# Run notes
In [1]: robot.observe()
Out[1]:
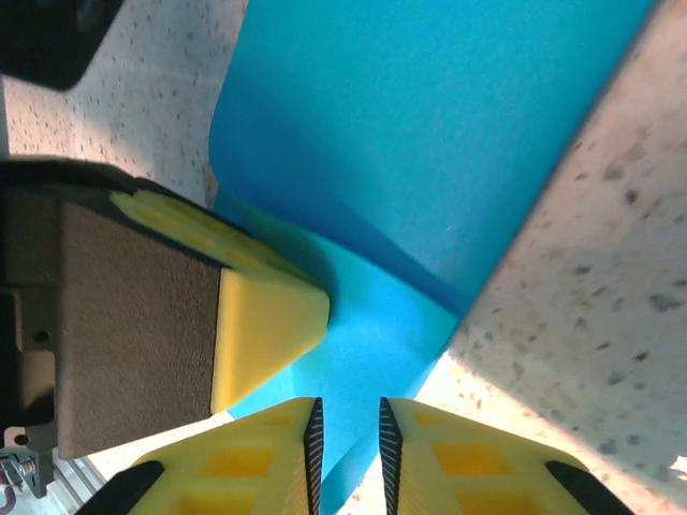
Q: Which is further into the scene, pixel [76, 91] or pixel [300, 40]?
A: Pixel [76, 91]
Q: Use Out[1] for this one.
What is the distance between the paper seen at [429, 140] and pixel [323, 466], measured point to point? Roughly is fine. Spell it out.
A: One hundred eight millimetres
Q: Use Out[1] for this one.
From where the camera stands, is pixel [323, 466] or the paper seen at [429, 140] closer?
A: The paper seen at [429, 140]
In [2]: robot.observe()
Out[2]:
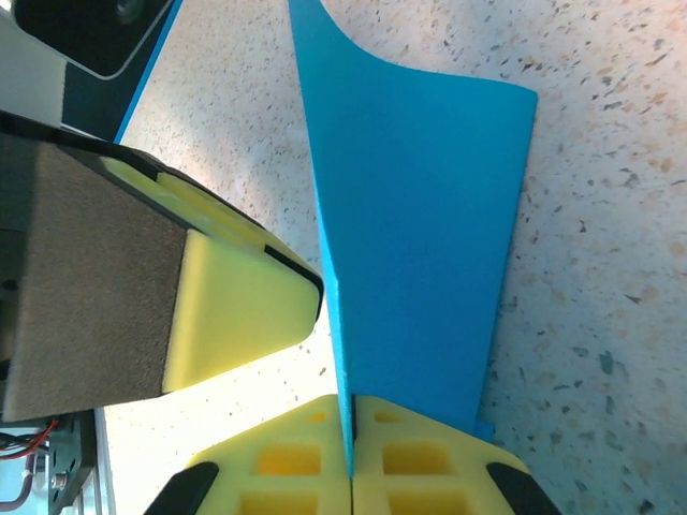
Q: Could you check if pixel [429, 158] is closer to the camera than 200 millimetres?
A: Yes
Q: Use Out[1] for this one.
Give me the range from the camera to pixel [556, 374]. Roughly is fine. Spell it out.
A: Ninety-four millimetres
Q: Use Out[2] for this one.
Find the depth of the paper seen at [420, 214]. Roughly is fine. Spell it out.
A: One hundred fifteen millimetres
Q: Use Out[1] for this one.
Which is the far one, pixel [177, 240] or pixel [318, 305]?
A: Pixel [318, 305]
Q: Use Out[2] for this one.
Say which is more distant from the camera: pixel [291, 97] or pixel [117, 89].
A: Pixel [117, 89]
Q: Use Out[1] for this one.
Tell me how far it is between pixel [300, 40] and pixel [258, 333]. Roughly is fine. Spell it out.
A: Eighty millimetres
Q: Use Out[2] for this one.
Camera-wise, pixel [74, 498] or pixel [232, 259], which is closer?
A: Pixel [232, 259]
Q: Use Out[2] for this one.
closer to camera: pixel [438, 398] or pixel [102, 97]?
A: Pixel [438, 398]
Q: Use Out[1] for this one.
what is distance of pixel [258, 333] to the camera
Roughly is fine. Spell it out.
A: Ninety-eight millimetres
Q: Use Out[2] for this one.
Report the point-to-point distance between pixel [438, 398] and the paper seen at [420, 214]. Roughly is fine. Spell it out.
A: Forty-eight millimetres
